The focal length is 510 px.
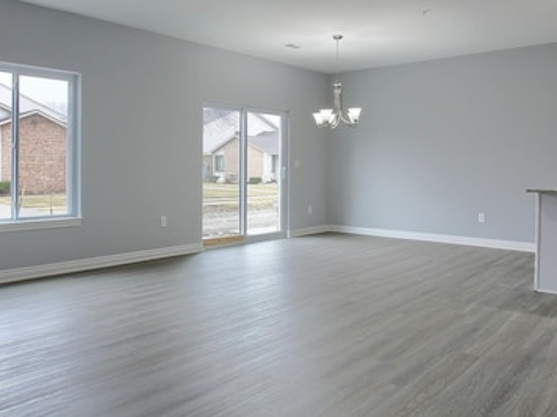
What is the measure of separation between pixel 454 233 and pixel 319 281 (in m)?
3.40

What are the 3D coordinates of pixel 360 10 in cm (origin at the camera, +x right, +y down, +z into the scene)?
(87, -211, 524)

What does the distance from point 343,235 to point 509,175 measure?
2.75 m

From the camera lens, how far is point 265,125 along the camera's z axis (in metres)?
7.98

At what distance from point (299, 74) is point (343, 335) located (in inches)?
223

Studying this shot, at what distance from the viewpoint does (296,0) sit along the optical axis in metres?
4.91

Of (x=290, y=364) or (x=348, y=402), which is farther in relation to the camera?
(x=290, y=364)

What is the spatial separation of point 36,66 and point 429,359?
4.67 meters

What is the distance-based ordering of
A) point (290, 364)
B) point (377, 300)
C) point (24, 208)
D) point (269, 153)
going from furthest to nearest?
1. point (269, 153)
2. point (24, 208)
3. point (377, 300)
4. point (290, 364)

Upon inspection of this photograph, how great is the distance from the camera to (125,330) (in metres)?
3.64

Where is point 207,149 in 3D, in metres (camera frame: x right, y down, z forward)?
(-1.02, -0.86, 7.13)

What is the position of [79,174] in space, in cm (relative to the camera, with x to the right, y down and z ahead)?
(-223, -39, 559)

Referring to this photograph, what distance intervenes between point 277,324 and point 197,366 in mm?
925

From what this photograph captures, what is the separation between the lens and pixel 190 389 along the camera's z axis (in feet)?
8.96

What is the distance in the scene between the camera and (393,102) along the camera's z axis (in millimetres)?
8219

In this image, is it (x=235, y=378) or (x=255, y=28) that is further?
(x=255, y=28)

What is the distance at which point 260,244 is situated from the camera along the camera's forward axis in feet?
25.0

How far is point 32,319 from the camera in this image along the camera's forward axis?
12.7 ft

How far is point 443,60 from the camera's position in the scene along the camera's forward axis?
7656 mm

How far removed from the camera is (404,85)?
8077 mm

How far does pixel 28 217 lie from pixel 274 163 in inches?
155

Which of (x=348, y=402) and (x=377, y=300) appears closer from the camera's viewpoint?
(x=348, y=402)

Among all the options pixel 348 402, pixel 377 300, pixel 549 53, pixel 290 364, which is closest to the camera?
pixel 348 402
